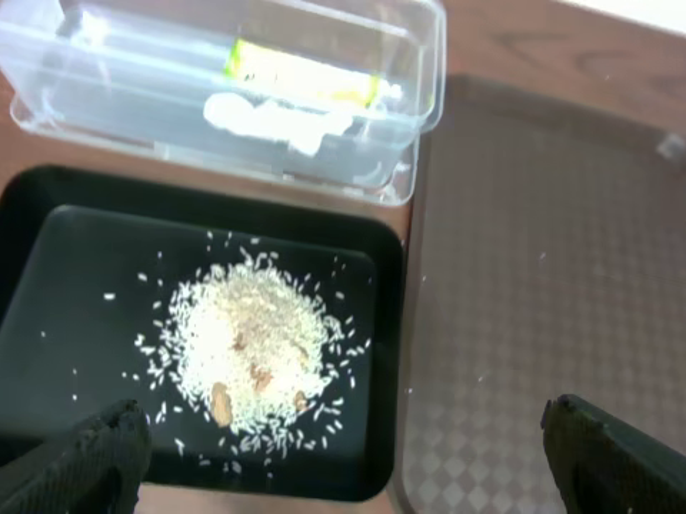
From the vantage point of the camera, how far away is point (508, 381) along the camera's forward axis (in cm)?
34.9

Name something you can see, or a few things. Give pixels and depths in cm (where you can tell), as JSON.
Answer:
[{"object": "brown serving tray", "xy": [555, 257], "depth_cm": 40.2}, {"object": "black tray", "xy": [40, 286], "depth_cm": 31.4}, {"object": "clear tub", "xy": [97, 86]}]

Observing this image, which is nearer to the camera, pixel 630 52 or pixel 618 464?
pixel 618 464

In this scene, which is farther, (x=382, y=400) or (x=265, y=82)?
(x=265, y=82)

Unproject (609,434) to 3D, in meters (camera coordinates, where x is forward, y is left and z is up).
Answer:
(0.072, -0.042, -0.028)

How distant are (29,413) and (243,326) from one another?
0.139m

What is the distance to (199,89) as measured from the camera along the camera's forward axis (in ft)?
0.996

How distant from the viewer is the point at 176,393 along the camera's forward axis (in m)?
0.303

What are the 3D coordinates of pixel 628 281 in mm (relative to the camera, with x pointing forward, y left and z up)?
(407, -252, -22)

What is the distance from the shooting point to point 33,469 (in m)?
0.067

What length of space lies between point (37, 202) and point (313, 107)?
0.206 m

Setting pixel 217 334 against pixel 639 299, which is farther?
pixel 639 299

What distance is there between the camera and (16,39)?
282mm

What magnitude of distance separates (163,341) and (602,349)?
1.111ft

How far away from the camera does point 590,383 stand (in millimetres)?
361

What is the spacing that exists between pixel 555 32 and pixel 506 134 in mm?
185

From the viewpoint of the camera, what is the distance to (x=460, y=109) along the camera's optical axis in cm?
45.2

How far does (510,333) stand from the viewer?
14.38 inches
